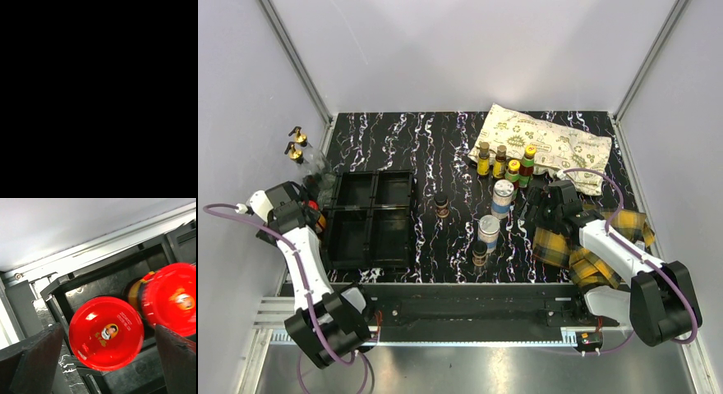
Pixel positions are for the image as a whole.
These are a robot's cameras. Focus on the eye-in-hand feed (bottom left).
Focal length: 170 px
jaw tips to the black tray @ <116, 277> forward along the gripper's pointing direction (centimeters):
13
